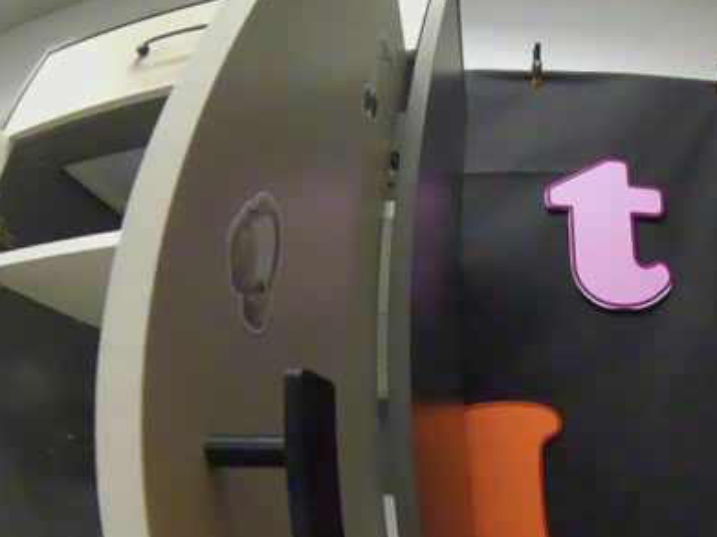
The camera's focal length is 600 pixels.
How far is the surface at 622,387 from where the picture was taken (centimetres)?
72.3 cm
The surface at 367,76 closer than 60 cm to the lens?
yes
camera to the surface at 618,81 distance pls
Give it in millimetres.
982 mm
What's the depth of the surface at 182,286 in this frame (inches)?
6.6 in
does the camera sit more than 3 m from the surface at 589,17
no
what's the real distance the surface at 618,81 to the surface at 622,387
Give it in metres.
0.659 m
